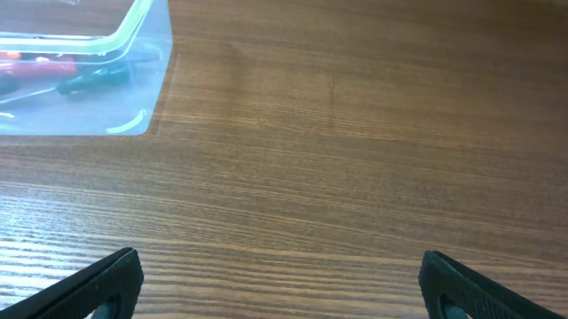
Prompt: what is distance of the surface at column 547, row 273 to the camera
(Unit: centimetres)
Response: 21.4 centimetres

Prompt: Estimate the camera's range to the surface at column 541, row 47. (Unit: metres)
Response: 0.436 metres

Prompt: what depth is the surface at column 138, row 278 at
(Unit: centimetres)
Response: 9.4 centimetres

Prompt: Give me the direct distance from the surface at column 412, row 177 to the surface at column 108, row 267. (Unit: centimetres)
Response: 24.6 centimetres

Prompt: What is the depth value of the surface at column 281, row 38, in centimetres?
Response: 38.5 centimetres

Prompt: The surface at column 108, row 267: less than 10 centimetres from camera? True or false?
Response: true

